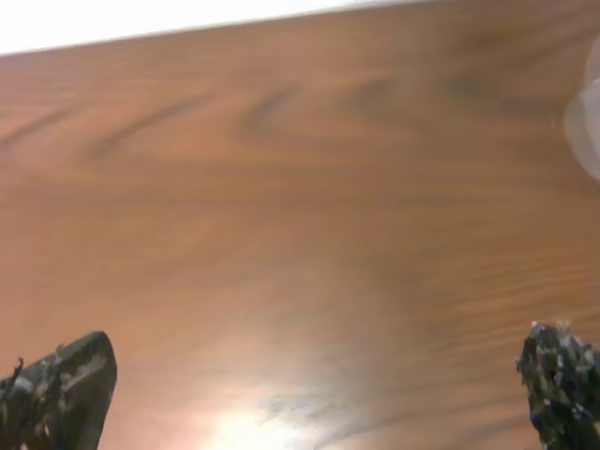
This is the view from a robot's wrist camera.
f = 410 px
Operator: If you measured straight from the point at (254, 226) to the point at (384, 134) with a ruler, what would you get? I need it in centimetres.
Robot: 12.0
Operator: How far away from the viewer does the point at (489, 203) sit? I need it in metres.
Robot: 0.281
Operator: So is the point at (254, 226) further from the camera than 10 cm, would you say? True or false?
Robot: true
